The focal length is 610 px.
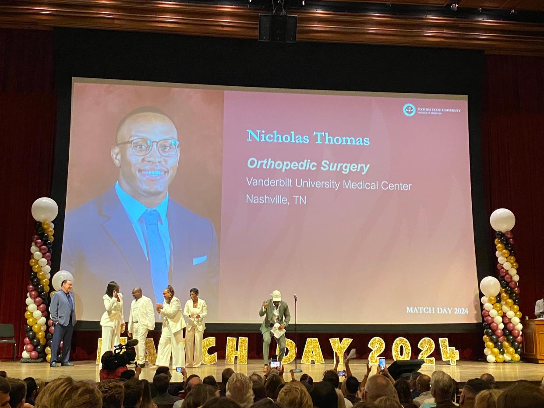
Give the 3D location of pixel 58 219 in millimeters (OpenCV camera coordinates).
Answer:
(-3583, 254, 10258)

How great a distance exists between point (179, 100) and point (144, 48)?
3.59 ft

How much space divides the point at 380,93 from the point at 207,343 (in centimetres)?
532

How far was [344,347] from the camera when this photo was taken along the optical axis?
10.2 m

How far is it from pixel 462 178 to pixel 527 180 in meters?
1.43

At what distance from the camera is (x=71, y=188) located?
10.2 meters

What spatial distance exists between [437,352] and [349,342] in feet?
5.50

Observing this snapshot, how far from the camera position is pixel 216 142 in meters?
10.6

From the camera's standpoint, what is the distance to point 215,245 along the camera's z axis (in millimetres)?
10297

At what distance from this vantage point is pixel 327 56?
36.1 feet

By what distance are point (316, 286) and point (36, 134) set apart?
5513mm

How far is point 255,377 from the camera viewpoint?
4121 mm

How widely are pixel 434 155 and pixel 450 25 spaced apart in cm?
236

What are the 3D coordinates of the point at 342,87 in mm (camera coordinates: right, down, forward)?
(1266, -2081, 10938)

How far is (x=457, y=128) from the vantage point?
36.3 ft

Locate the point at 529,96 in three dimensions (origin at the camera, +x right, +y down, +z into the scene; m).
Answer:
(4.92, -2.06, 11.69)

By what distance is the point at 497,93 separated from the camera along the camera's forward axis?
1164cm

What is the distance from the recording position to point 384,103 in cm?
1098
